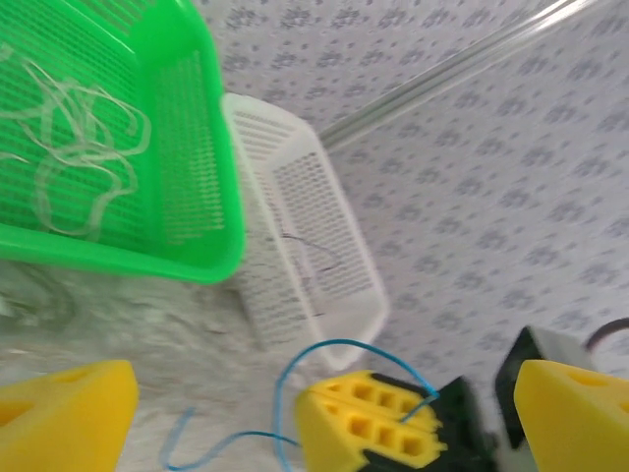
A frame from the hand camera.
Give me the depth of the marbled tabletop seen at (209, 440). (Unit: inches) Digits only.
14.6

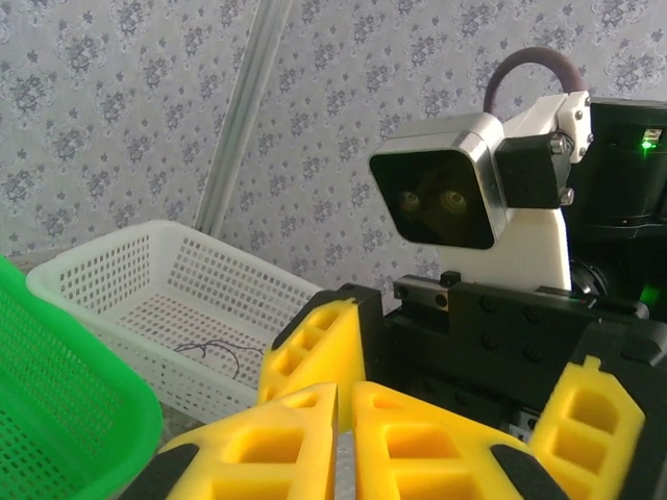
Give me the depth of the green basket seen at (63, 406). (Unit: inches) Digits only.
14.8

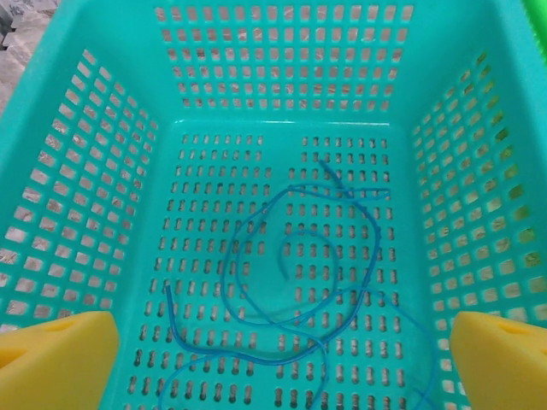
Give me the depth of point (10, 223). (Unit: inches) Digits only.
6.0

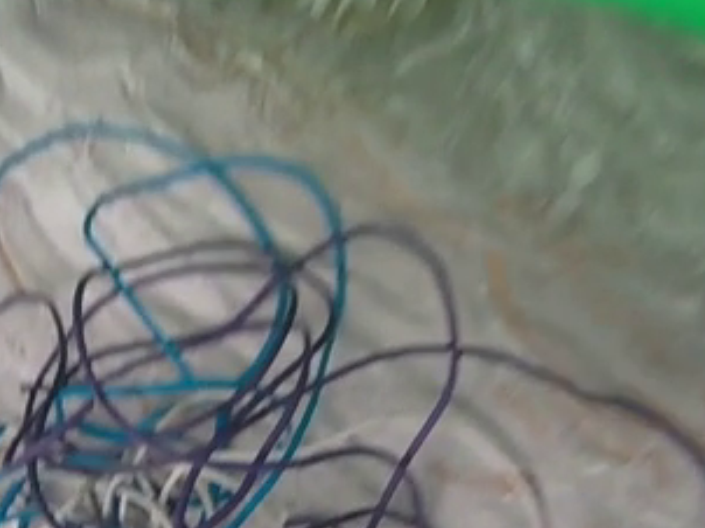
Give me the depth of point (31, 435). (Unit: inches) Digits only.
9.0

